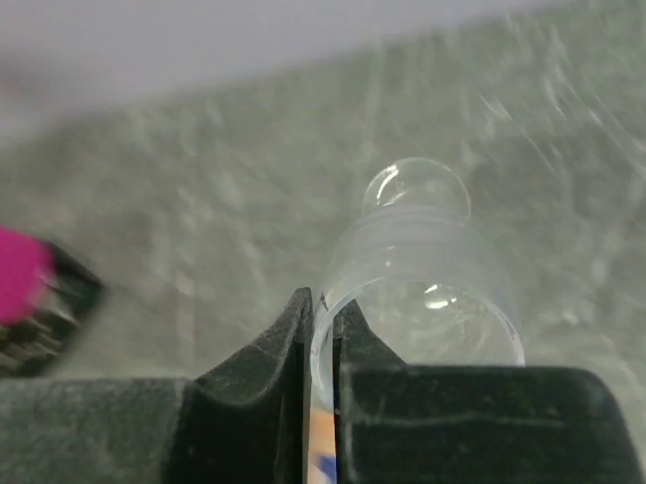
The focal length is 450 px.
Work out how much farther point (569, 110) lies from the camera than point (459, 404) does. Tell me briefly.
About 17.7 inches further away.

Work out how much farther point (106, 87) lies from the camera than point (17, 25) does. Tell me briefly.
About 4.1 inches further away.

So how far away from us is point (226, 253) in this picture? Tell me briefly.
About 20.9 inches from the camera.

Guess how far point (182, 295) is from the lens. Tell me briefly.
Close to 20.7 inches.

what is distance of point (196, 139) to the camera
Tell me briefly.
Maybe 23.7 inches.

